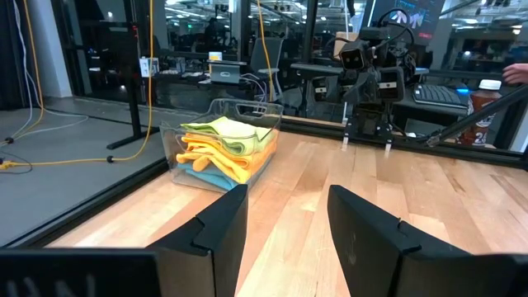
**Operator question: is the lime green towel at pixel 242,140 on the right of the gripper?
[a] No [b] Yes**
a

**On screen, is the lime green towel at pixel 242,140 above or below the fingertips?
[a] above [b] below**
a

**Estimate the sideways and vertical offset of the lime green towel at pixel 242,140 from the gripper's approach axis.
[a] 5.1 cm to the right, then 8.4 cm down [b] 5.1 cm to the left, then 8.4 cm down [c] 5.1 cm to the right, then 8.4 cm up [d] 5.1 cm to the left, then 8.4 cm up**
b

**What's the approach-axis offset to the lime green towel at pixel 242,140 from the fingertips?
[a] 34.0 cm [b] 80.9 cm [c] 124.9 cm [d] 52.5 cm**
a

